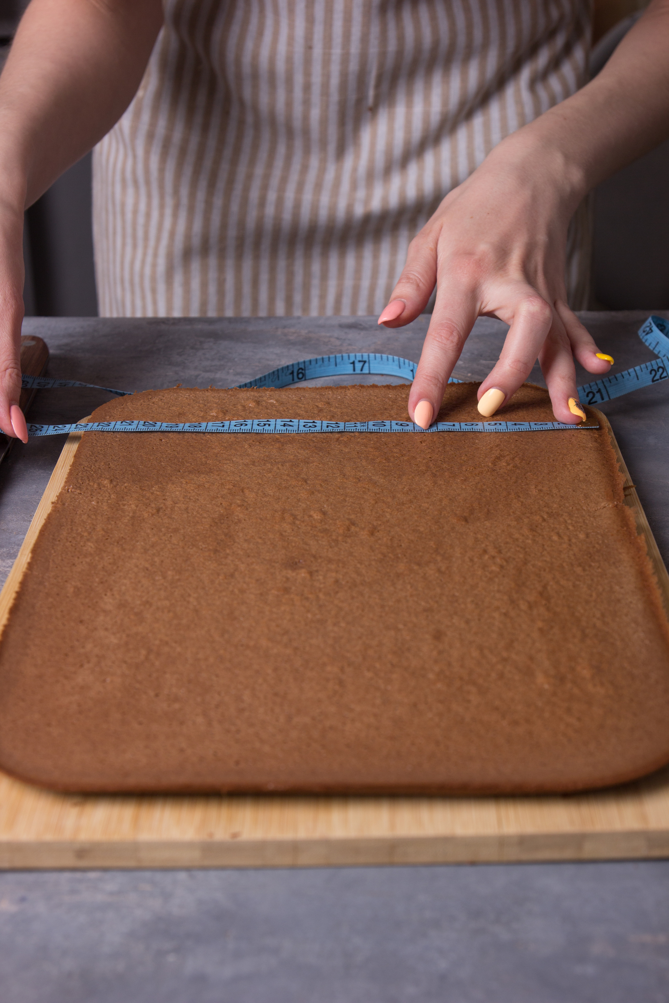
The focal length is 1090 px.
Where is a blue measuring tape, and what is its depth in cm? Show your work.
Pixel: (301, 426)
Edges: (28, 426), (598, 426)
Apparent span = 598 − 28 = 570 px
Physical span ≈ 26.0 cm
Distance from the camera = focal length × physical span ÷ apparent span = 1090 × 26.0 ÷ 570 = 49.7 cm
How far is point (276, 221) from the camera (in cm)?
66.4
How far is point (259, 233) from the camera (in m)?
0.669
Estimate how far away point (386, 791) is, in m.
0.353
